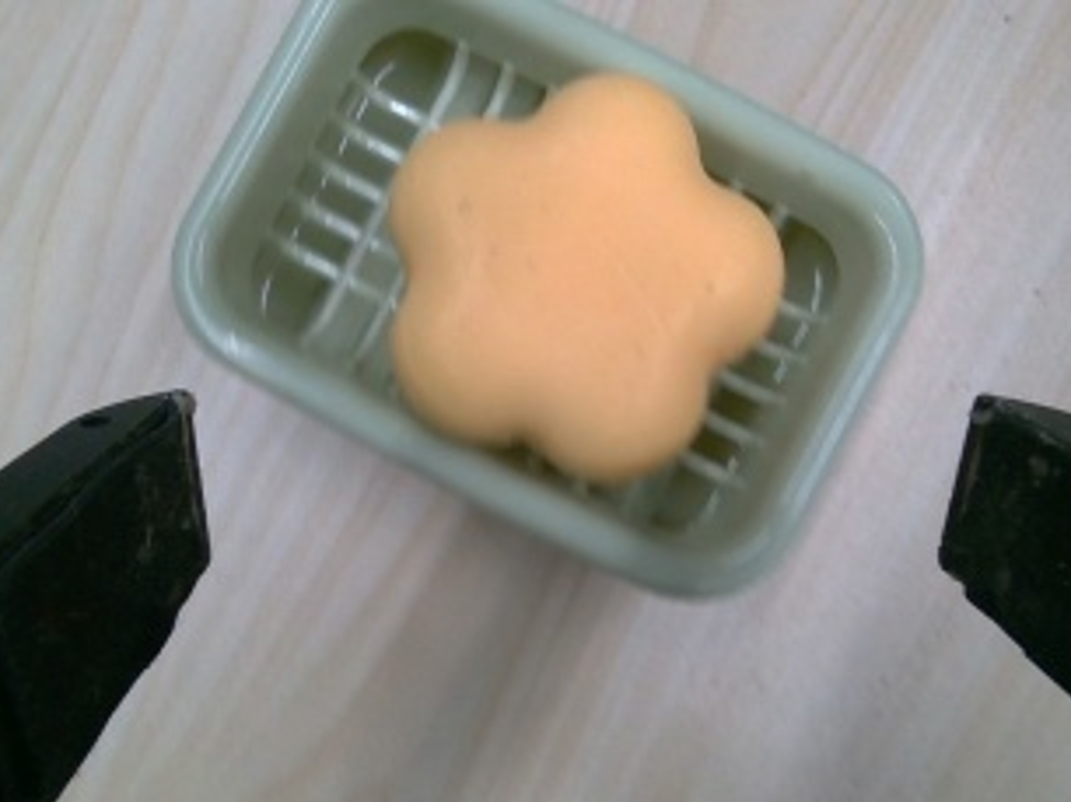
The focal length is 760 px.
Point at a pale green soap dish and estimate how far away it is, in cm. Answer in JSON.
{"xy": [390, 64], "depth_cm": 15.7}
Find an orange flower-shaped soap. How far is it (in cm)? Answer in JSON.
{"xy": [596, 264], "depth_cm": 11.7}
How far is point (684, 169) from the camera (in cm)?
12.1
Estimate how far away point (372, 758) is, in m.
0.164
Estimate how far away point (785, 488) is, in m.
0.133
